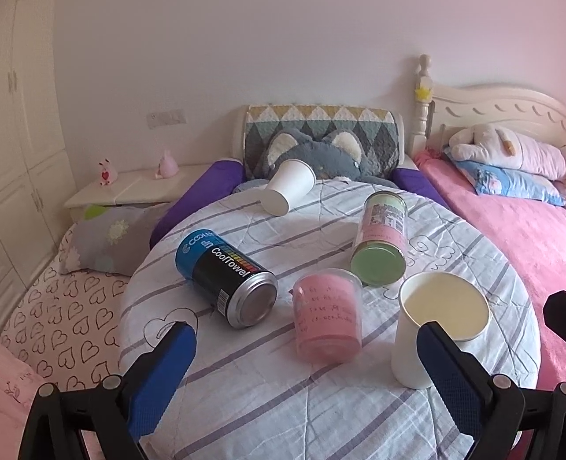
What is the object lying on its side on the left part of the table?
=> A blue and black can
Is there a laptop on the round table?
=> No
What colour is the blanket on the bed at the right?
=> Pink
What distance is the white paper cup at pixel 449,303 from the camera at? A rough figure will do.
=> ~175 mm.
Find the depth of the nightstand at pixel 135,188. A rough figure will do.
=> ~1260 mm.
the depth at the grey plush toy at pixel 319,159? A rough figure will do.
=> ~988 mm.
